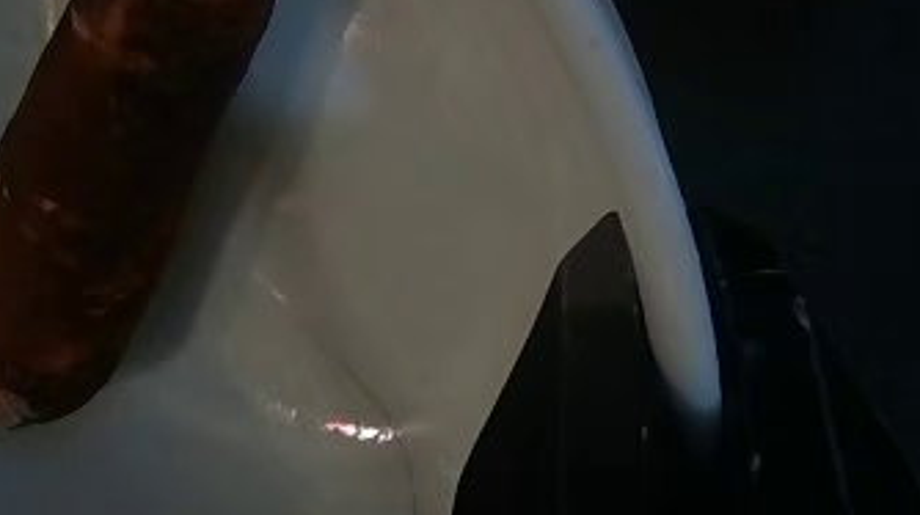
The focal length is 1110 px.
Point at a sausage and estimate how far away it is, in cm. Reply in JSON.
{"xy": [59, 263], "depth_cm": 13.3}
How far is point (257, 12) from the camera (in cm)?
11.8
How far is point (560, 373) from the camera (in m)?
0.072
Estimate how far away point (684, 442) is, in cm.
7.3
